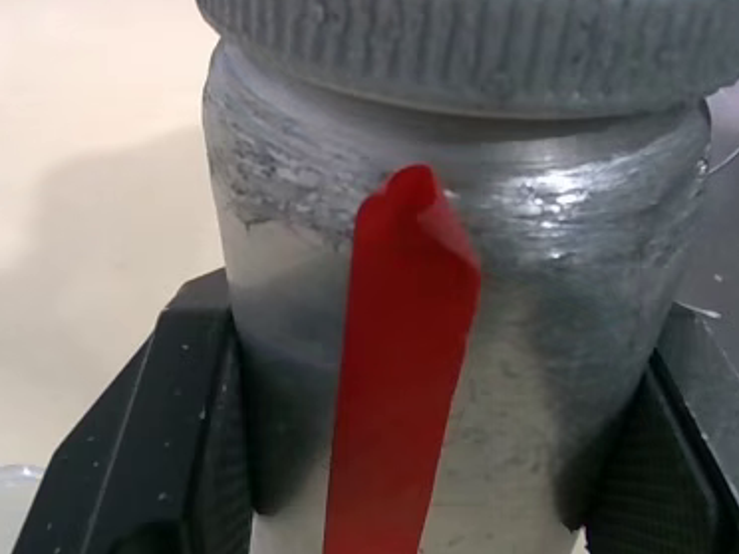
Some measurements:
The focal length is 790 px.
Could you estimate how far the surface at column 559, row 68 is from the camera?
53 millimetres
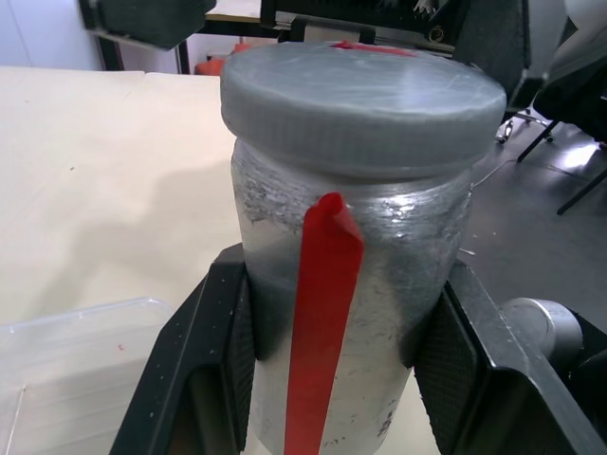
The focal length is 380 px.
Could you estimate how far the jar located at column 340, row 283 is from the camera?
61 millimetres
